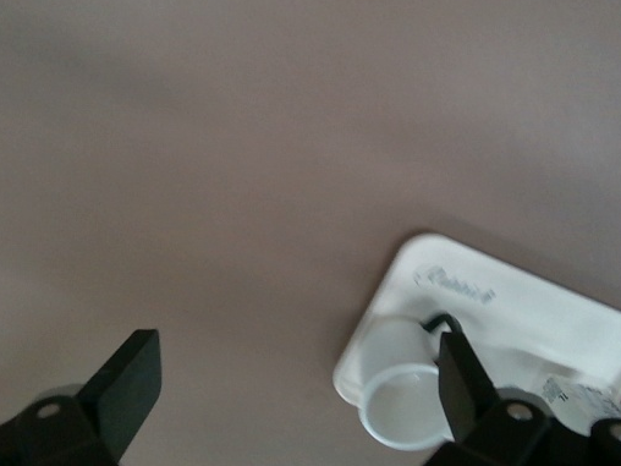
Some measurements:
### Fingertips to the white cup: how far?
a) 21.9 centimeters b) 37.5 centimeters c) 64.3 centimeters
b

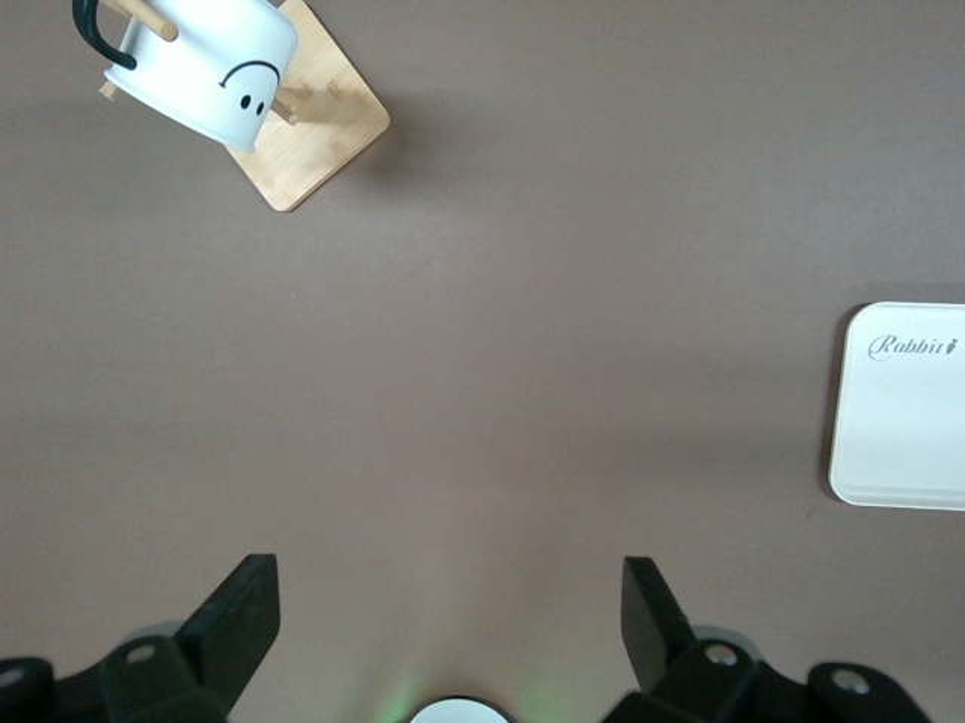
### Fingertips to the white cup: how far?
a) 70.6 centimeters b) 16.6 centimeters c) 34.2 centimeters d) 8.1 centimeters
c

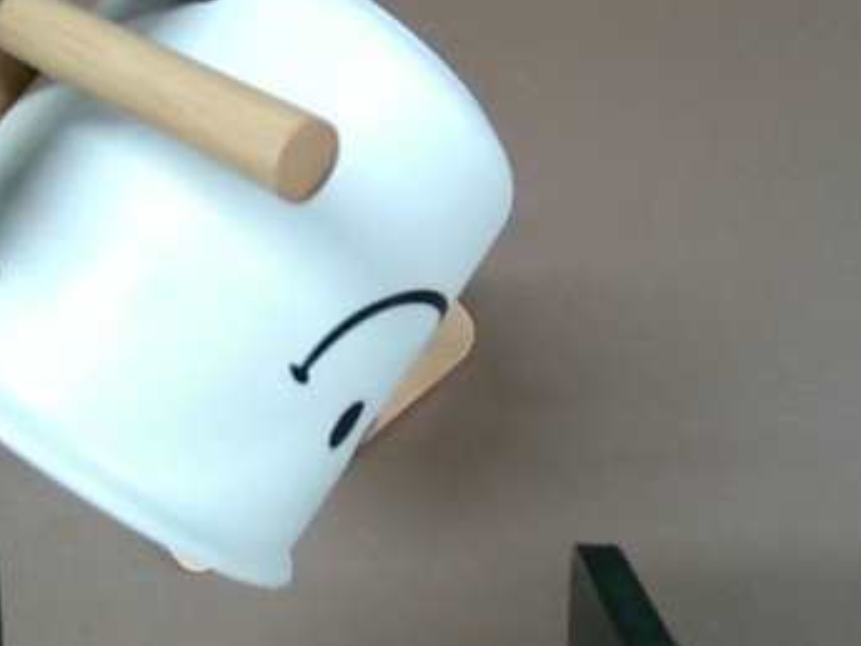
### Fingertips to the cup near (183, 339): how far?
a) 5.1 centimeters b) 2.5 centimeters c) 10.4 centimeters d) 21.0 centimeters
a

